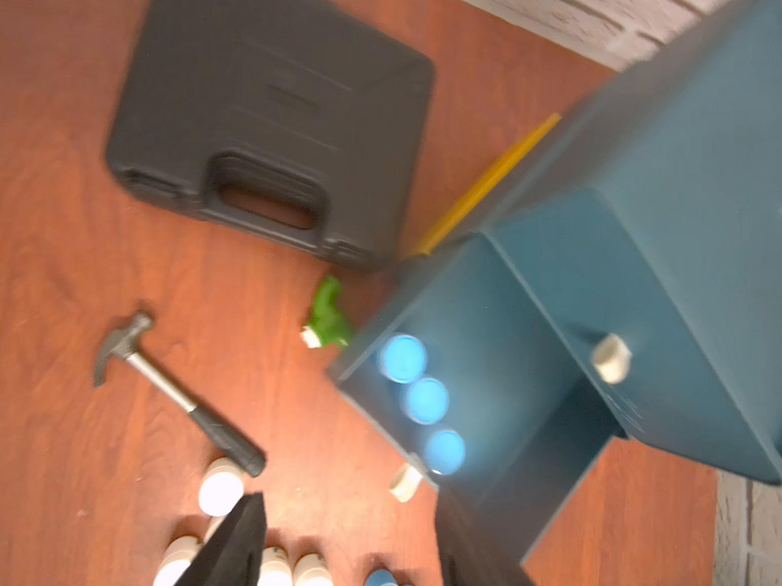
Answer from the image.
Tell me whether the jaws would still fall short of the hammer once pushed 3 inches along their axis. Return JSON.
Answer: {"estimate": true}
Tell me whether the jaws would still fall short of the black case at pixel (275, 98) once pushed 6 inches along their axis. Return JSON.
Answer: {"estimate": true}
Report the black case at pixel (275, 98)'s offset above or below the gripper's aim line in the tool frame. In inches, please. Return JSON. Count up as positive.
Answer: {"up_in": 4.1}
